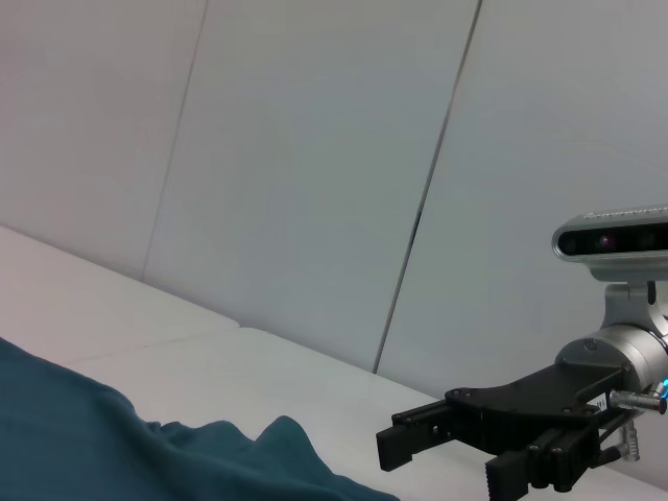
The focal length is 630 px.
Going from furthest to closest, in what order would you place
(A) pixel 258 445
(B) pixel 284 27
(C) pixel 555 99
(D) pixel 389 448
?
(B) pixel 284 27 → (C) pixel 555 99 → (A) pixel 258 445 → (D) pixel 389 448

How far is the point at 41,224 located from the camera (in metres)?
1.01

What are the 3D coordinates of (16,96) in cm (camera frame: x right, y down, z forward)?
(-49.1, -25.2, 101.6)

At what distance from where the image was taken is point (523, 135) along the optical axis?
2.442 feet

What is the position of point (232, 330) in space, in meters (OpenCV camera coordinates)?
(-0.122, 0.097, 0.819)

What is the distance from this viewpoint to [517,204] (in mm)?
747

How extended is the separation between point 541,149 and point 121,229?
60.1 cm

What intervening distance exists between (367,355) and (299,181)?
0.25m

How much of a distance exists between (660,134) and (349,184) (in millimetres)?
357

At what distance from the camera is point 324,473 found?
0.46 m

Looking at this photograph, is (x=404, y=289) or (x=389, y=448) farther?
(x=404, y=289)

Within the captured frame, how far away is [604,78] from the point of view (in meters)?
0.71

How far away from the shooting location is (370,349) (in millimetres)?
812

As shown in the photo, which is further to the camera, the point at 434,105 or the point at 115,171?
the point at 115,171

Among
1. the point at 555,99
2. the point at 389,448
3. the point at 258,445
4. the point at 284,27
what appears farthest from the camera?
the point at 284,27

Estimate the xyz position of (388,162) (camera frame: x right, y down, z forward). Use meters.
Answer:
(0.078, -0.118, 0.804)

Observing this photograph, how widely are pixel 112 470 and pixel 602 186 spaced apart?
58.0 cm

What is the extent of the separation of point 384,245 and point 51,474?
0.51 metres

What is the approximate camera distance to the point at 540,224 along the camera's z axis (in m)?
0.74

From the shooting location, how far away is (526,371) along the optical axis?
29.28 inches

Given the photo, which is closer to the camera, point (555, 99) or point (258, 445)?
point (258, 445)

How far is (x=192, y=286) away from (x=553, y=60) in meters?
0.55

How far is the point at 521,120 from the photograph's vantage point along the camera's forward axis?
0.74 m
